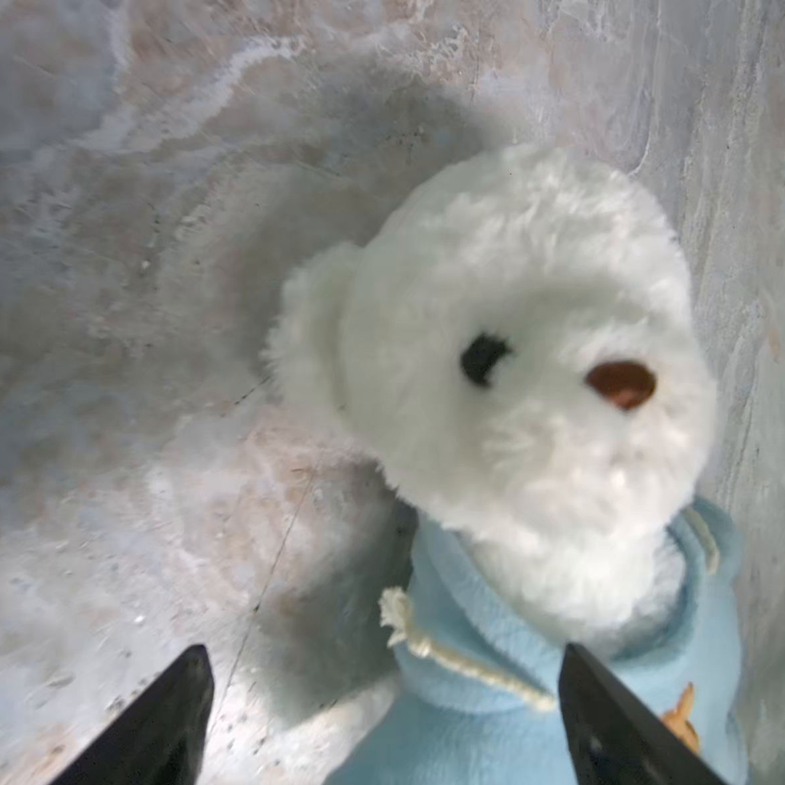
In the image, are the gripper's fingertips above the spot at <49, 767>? Yes
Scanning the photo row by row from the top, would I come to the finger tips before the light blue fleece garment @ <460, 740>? Yes
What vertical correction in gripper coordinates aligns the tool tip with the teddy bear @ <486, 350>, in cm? Up by 4.8 centimetres
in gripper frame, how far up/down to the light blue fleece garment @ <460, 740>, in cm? Down by 5.1 centimetres
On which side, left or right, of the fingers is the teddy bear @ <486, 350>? Right
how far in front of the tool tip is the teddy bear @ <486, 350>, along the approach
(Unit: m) 0.050 metres
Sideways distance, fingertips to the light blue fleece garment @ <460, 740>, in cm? Right by 2.2 centimetres
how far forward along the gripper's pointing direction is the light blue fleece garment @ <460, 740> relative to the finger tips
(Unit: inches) 0.6 inches
